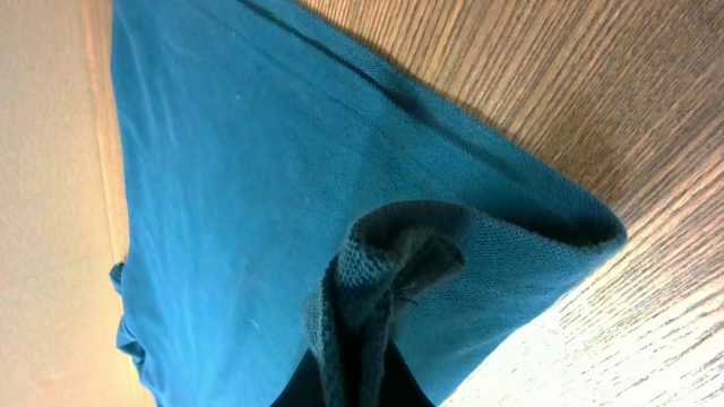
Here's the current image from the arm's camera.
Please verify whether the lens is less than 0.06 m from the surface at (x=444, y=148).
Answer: No
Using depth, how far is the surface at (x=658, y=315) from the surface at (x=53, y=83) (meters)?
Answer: About 0.512 m
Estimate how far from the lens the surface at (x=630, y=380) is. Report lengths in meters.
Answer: About 0.132 m
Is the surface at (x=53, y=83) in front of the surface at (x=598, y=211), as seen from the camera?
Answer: No
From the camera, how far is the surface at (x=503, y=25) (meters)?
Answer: About 0.125 m
